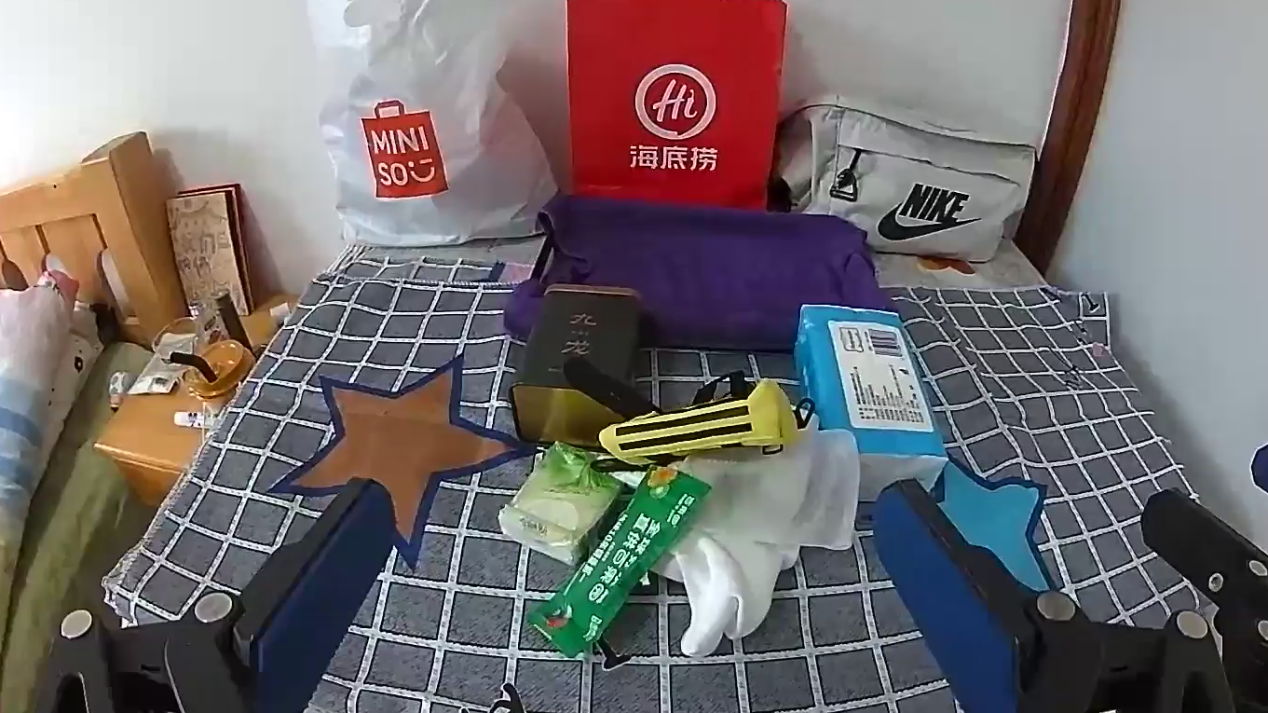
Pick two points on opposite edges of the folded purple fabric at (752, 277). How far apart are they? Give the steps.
Real size ≈ 34.8 cm
Edges: (534, 267), (879, 284)
Size in the image = √((879 - 534)² + (284 - 267)²) = 345 px
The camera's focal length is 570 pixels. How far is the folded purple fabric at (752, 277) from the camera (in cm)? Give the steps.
Distance = focal length × real size / size in the image = 570 × 34.8 / 345 = 57.5 cm
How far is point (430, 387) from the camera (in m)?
0.446
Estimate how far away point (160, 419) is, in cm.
58.8
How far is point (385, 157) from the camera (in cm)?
52.9
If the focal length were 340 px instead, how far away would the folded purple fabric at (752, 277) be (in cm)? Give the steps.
Distance = focal length × real size / size in the image = 340 × 34.8 / 345 = 34.3 cm
